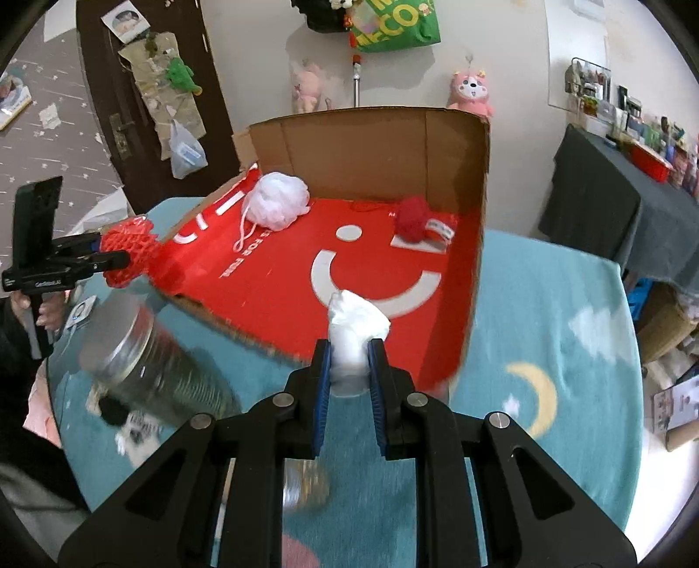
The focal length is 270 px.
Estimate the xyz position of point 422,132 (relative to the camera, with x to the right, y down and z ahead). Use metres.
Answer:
(0.088, -0.171, 0.273)

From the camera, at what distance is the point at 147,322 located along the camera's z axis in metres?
0.11

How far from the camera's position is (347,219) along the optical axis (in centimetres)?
35.2

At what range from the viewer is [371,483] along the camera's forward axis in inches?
5.49

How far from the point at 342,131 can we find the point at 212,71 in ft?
5.09

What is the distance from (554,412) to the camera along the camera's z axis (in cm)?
14.1

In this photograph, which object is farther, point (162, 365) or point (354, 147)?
point (354, 147)

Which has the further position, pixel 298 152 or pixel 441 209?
pixel 298 152

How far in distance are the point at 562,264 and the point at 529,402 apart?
0.18 meters

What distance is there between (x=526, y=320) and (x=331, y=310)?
191mm

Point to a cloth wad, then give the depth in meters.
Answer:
(355, 326), 0.120 meters

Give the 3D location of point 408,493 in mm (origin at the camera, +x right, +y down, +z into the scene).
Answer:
(39, 138, 130)

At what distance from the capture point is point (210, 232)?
0.35 meters

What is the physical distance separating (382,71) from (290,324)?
3.781 feet

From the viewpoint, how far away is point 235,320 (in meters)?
0.25

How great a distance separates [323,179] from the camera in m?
0.38

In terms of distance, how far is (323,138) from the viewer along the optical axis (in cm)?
33.3
